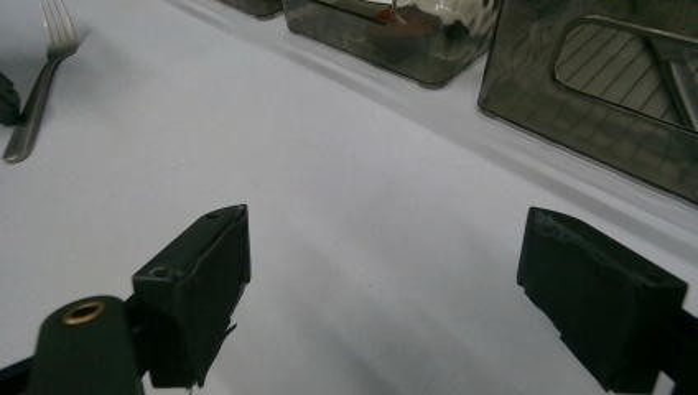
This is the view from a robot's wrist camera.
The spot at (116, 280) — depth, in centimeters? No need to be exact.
15 cm.
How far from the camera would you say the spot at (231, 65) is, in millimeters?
265 mm.
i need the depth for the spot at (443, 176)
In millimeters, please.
176 mm.
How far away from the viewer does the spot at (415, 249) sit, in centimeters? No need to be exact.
15 cm.
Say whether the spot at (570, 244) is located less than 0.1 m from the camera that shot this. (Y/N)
Y.
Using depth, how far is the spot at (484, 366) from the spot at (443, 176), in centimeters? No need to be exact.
9 cm.
